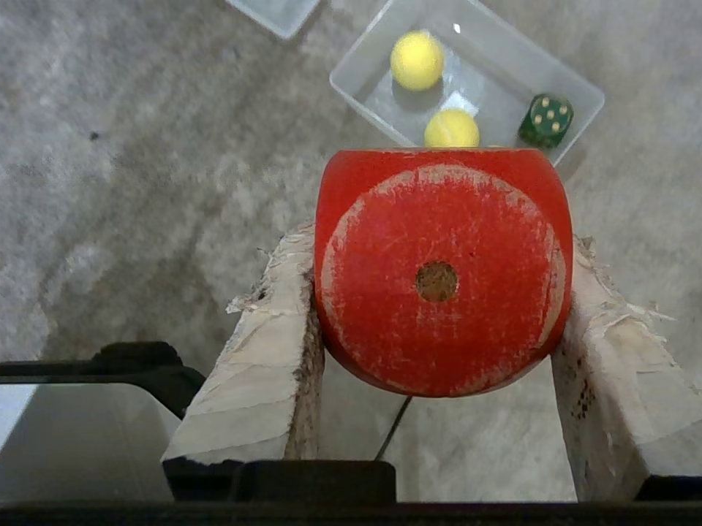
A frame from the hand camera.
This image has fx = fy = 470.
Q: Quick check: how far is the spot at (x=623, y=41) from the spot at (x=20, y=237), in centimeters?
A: Just about 82.6 cm.
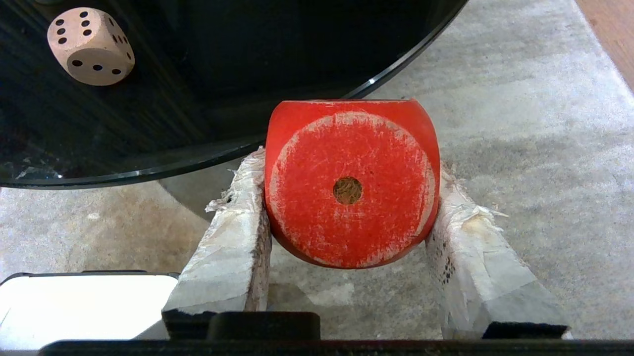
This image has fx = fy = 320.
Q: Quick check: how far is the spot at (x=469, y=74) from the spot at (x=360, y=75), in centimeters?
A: Just about 62.5 cm.
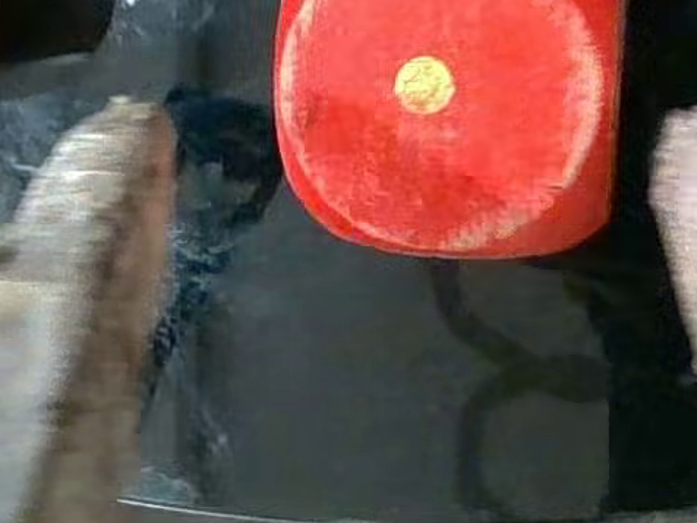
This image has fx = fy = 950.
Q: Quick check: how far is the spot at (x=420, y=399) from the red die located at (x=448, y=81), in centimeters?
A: Just about 9.0 cm.
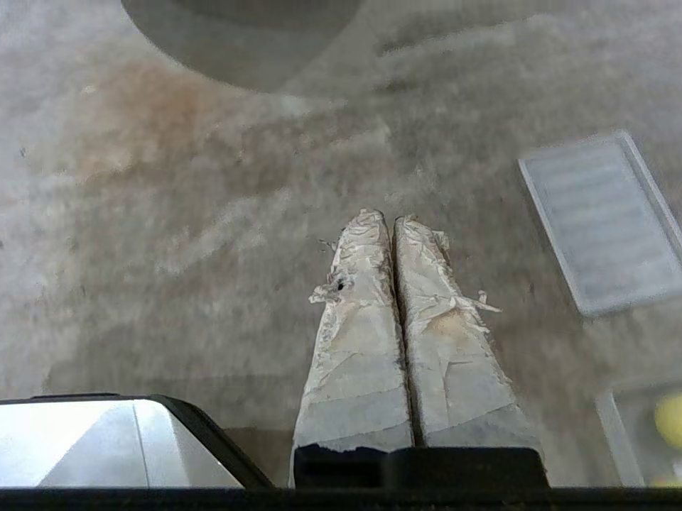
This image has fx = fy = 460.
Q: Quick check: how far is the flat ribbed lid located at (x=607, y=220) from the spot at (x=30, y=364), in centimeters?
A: Just about 91.8 cm.
